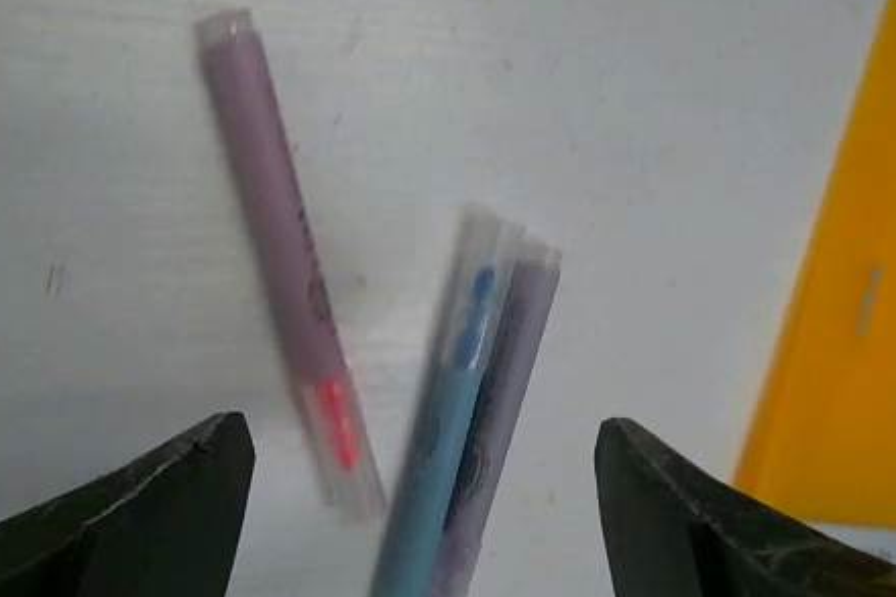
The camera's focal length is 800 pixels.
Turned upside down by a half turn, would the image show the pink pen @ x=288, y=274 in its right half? yes
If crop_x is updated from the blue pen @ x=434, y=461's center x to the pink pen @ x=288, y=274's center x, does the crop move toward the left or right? left
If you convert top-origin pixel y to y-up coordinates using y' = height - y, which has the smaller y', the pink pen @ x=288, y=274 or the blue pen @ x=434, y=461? the blue pen
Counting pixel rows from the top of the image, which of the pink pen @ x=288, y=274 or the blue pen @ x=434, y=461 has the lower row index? the pink pen
